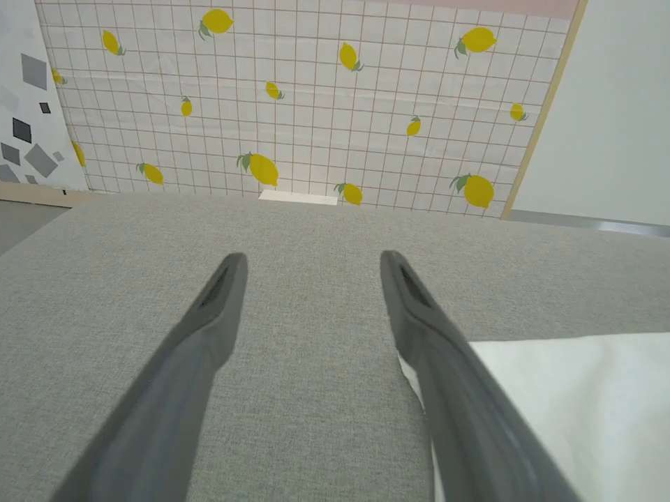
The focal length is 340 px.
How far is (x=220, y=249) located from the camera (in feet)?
1.16

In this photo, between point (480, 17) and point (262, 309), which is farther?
point (480, 17)

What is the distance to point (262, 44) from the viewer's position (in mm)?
775

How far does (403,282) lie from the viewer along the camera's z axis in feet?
0.34

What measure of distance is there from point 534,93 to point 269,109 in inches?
25.10

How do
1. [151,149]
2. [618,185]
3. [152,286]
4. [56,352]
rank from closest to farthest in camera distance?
[56,352] < [152,286] < [151,149] < [618,185]

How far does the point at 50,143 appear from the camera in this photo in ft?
3.05

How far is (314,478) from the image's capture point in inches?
7.38

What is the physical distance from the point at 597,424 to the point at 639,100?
3.699 ft

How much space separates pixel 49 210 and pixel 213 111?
0.70 meters

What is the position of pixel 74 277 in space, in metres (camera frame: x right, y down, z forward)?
(-0.247, 0.026, 0.299)

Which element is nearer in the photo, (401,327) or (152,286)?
(401,327)

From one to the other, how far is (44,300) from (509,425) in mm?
354

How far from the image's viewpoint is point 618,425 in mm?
227

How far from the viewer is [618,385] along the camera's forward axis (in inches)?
9.96

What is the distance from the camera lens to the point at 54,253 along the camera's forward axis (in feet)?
1.08

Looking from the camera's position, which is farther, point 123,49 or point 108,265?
point 123,49

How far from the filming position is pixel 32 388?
0.674ft

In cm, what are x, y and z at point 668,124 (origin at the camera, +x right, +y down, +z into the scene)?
(94.3, -35.9, 99.9)

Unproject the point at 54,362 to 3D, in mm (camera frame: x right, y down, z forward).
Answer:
(-201, 80, 224)

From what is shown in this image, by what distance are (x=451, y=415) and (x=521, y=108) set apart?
0.95 metres

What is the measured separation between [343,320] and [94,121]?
40.09 inches

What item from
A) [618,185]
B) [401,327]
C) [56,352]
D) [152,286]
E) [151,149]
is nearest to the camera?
[401,327]
